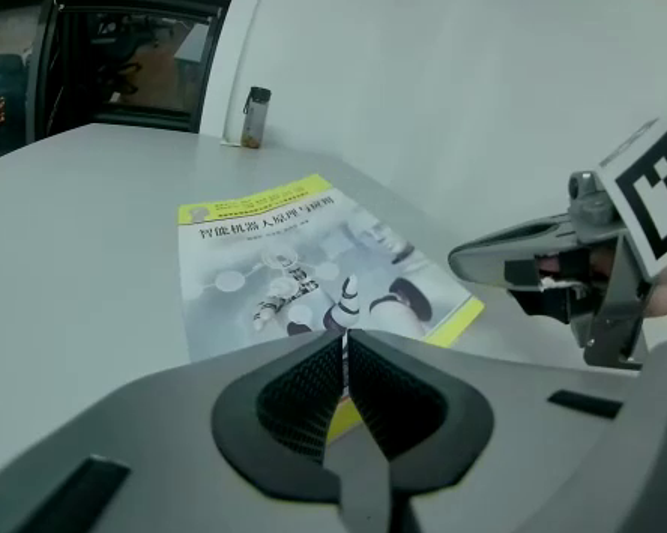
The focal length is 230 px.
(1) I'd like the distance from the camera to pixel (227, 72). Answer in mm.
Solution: 561 mm
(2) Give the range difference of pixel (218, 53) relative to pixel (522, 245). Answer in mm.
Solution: 384 mm
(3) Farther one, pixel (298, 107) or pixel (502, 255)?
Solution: Pixel (298, 107)
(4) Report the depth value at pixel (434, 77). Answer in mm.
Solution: 497 mm
